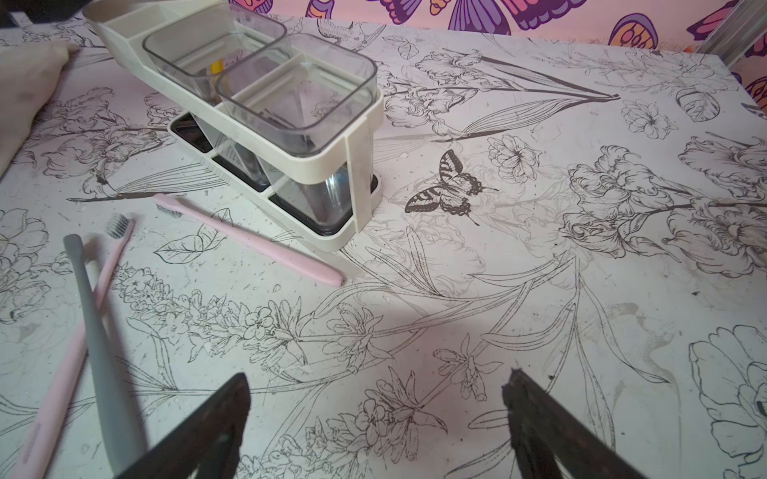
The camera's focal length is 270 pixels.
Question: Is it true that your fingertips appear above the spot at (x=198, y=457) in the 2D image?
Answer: Yes.

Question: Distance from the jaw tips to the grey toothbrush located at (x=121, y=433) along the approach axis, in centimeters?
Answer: 3.3 cm.

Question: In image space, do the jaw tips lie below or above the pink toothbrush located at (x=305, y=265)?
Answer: Below.

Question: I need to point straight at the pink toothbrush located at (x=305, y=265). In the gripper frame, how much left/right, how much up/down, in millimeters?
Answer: 58 mm to the left; 27 mm down.

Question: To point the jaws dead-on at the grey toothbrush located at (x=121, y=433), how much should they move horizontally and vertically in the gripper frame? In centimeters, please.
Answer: 15.7 cm to the left; 8.7 cm down.

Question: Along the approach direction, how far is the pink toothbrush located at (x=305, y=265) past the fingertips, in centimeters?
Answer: 11.8 cm.

